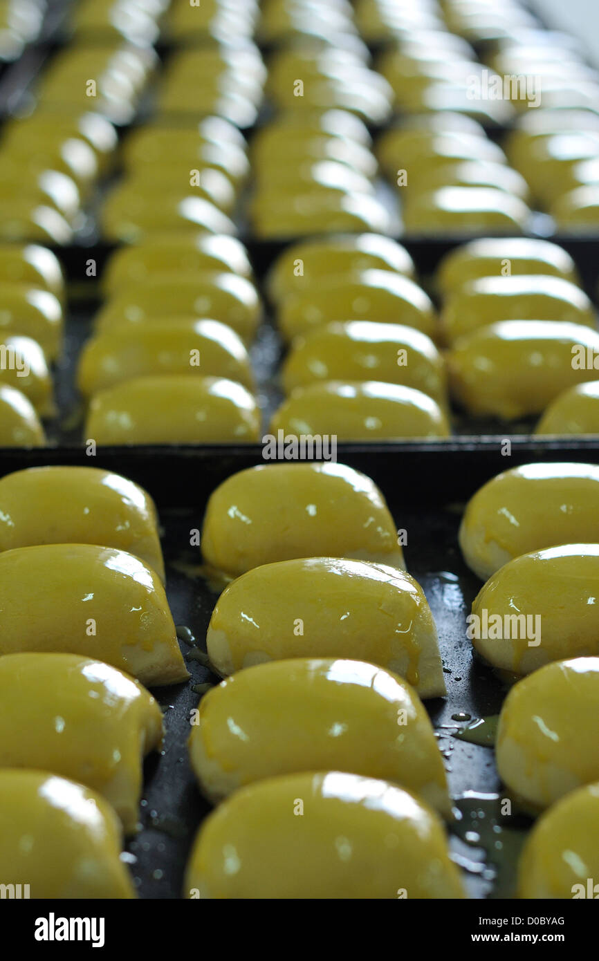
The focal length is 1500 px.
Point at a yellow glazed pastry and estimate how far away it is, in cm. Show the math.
Pixel: (322, 843)
Edge pixels: (195, 843), (445, 843)
Span in the image = 445 − 195 = 250 px
True span ≈ 8.3 cm
Depth = focal length × true span ÷ span in the image = 1500 × 8.3 ÷ 250 = 49.8 cm
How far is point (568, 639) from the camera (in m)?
0.617
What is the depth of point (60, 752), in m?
0.544
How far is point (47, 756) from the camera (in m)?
0.542
